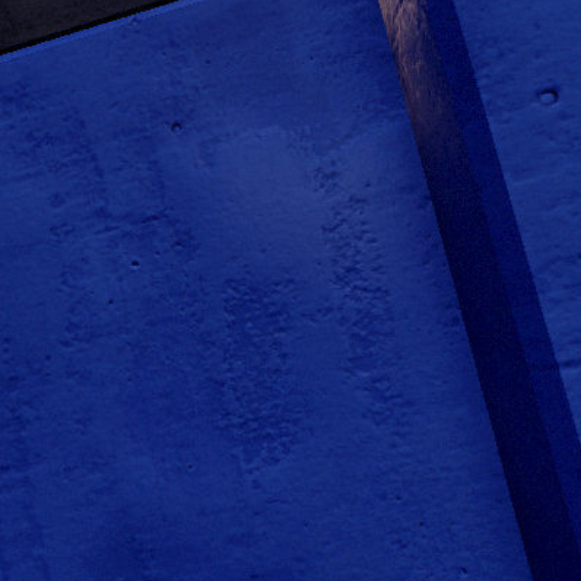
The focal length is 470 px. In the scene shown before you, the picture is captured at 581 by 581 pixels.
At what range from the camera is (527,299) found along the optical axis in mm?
1258

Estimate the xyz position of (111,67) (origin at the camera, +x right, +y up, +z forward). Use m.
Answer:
(-0.74, 0.92, 1.80)

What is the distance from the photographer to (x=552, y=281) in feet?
4.06

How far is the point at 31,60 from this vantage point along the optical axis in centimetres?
181

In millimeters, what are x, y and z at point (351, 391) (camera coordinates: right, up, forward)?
(209, -359, 1760)

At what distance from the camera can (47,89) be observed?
181cm

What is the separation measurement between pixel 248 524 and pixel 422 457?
672 millimetres

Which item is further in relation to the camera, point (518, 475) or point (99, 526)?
point (99, 526)

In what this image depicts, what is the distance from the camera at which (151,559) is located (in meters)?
1.80

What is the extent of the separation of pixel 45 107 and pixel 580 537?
7.44ft

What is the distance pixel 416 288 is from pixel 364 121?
65 cm

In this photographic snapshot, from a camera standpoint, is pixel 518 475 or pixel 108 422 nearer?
pixel 518 475

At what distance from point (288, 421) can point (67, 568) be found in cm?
103

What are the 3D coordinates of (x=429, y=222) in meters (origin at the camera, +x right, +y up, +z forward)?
(0.50, 0.25, 1.74)

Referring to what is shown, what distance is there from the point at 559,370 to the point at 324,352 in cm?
75

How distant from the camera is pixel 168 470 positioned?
1.79 m

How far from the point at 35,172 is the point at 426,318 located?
65.0 inches

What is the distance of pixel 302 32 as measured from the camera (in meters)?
1.76

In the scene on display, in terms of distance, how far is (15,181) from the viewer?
5.97ft

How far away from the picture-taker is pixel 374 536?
176cm
